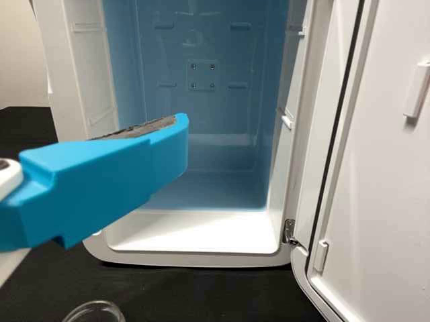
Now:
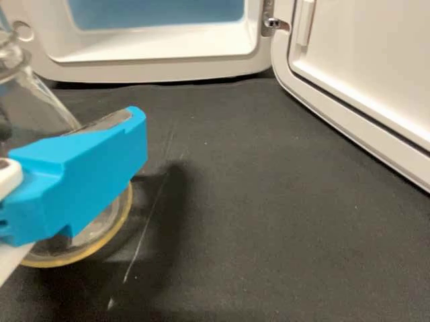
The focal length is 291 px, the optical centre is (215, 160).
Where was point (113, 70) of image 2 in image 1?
[157, 257]
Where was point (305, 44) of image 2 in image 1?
[320, 270]
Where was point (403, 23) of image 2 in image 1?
[399, 303]
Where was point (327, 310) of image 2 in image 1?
out of view
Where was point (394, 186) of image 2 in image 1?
out of view
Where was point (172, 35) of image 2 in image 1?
[207, 221]
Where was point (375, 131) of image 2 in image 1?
out of view
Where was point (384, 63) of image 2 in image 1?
out of view
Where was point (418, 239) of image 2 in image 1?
out of view
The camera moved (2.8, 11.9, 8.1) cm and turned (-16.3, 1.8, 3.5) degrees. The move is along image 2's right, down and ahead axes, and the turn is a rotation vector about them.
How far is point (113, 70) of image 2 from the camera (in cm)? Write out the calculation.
Same point in image 1: (157, 257)
Lens distortion: small
Corrected for the turn = (157, 257) rotated by (16.3, -1.8, -3.5) degrees = (154, 175)
Shift in y = 175 - 70 = 105 px
Pixels from centre = 175 - 160 = 15 px
Depth = (focal length * move down - pixels from centre * move ahead) / shift = (291 * 11.9 - 15 * 8.1) / 105 = (3462.9 - 121.5) / 105 = 3341.4 / 105 = 31.8 cm
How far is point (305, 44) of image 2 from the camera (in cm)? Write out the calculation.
Same point in image 1: (320, 270)
Lens distortion: small
Corrected for the turn = (320, 270) rotated by (16.3, -1.8, -3.5) degrees = (308, 176)
Shift in y = 176 - 44 = 132 px
Pixels from centre = 176 - 160 = 16 px
Depth = (focal length * move down - pixels from centre * move ahead) / shift = (291 * 11.9 - 16 * 8.1) / 132 = (3462.9 - 129.6) / 132 = 3333.3 / 132 = 25.3 cm
